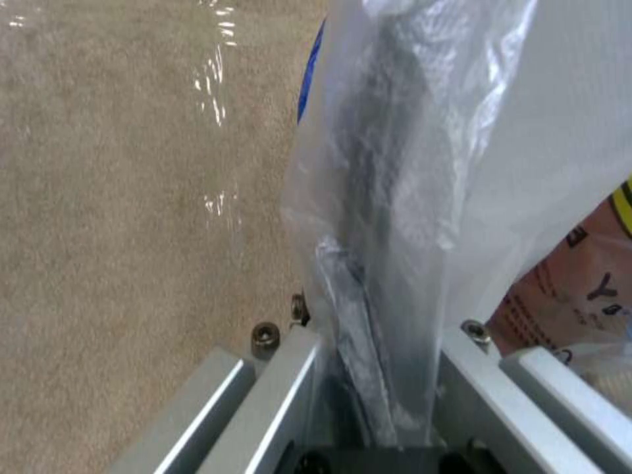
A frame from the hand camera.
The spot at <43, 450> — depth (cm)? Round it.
29 centimeters.
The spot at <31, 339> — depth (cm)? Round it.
30 centimeters.
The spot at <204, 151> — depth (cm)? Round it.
39 centimeters.
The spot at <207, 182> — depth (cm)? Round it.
39 centimeters.
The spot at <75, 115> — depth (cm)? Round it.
35 centimeters.
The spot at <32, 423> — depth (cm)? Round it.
29 centimeters.
